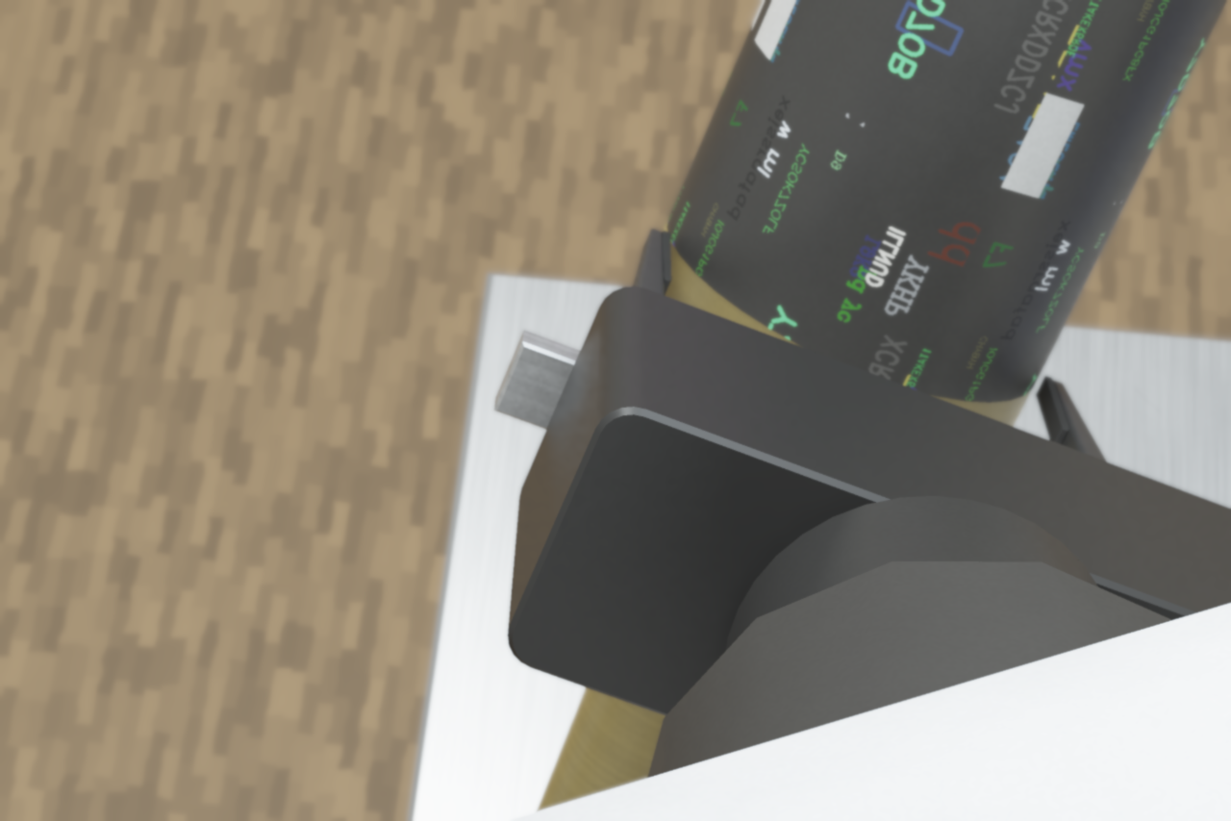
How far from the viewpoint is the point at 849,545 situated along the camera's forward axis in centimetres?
39.4

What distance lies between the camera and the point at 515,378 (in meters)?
0.45

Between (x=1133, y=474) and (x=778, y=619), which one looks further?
(x=1133, y=474)

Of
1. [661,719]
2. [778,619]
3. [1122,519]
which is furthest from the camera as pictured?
[661,719]

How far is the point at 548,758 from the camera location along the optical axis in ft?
2.35

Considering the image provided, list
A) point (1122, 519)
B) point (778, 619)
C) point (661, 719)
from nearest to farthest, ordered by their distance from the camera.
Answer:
point (778, 619) → point (1122, 519) → point (661, 719)

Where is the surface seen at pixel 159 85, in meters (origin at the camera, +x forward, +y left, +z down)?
(1.798, 0.284, -0.203)

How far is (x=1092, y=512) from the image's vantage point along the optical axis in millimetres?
432

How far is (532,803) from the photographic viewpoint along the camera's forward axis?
27.94 inches

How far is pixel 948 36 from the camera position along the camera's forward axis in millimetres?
488

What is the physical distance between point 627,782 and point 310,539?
108.2cm

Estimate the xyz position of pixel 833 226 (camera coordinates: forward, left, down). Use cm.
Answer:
(50.4, -3.8, -3.2)

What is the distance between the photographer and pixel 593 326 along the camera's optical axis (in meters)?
0.44

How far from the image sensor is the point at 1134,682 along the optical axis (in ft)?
0.98

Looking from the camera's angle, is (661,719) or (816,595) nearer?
(816,595)

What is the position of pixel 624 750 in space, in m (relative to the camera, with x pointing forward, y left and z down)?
(0.570, -0.002, 0.067)

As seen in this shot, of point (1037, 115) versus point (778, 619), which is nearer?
point (778, 619)

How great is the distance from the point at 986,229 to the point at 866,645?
0.17m

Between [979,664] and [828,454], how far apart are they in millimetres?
83

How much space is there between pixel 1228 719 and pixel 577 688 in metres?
0.44

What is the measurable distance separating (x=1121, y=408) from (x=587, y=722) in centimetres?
24.6

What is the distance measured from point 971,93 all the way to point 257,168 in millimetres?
1311

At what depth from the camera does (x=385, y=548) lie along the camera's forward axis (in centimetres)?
163.8
